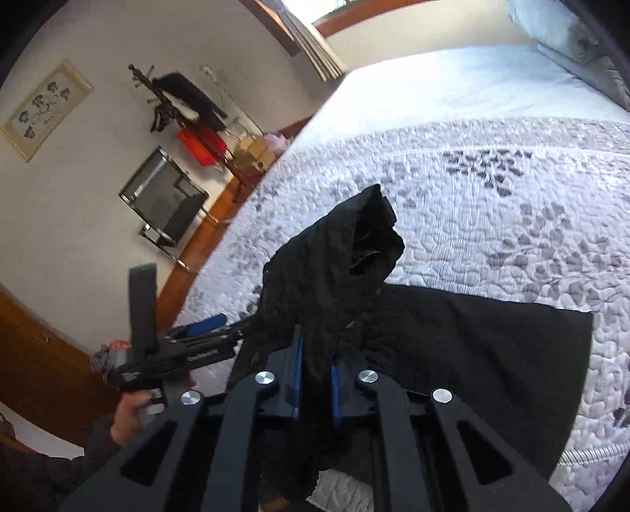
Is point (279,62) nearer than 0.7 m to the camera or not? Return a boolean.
false
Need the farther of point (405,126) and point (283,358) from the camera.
point (405,126)
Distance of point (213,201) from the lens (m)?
~2.24 m
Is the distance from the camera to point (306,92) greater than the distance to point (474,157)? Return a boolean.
true
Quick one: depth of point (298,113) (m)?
~2.24 m
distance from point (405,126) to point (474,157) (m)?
~0.26 m
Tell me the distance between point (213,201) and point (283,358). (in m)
~2.48 m
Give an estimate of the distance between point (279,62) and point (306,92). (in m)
~0.43 m
